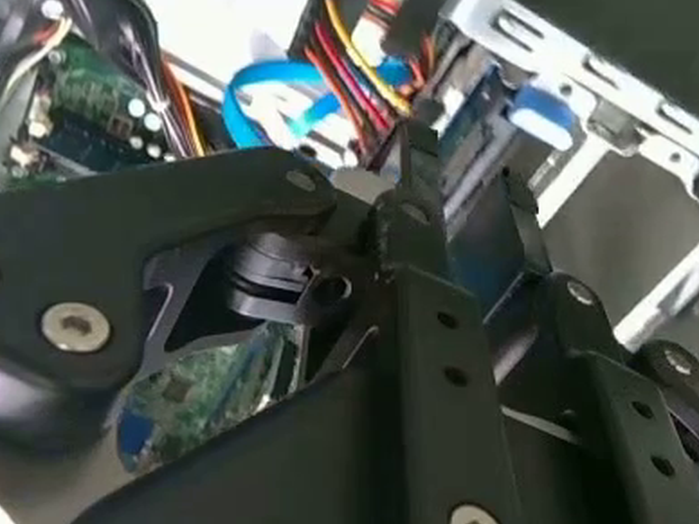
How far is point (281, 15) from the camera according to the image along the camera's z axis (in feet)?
1.099

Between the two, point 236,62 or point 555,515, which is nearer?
point 555,515

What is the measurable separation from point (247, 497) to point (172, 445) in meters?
0.444

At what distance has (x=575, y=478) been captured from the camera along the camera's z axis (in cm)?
8.9

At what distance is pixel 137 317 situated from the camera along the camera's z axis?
7.9 centimetres

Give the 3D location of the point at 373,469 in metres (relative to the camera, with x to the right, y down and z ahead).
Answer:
(0.003, 0.022, 0.078)

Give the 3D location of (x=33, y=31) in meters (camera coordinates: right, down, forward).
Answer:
(-0.134, -0.098, 0.307)

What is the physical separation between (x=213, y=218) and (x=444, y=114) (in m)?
0.112

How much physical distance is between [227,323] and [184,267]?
0.058ft

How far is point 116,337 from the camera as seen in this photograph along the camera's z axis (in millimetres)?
75

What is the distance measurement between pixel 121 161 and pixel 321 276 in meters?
0.267

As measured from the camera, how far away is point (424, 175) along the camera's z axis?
0.452ft

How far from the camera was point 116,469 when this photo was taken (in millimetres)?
75

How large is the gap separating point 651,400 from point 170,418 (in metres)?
0.424

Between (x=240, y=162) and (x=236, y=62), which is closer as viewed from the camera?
(x=240, y=162)

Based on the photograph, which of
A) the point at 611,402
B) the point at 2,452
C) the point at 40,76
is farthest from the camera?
the point at 40,76

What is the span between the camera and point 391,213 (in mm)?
118

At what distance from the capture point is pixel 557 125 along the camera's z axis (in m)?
0.177

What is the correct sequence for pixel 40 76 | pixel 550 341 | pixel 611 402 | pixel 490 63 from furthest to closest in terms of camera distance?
1. pixel 40 76
2. pixel 490 63
3. pixel 550 341
4. pixel 611 402

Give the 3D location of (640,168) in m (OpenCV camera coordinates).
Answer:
(0.116, -0.037, 0.275)

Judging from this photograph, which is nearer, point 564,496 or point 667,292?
point 564,496

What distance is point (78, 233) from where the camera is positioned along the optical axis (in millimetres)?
85
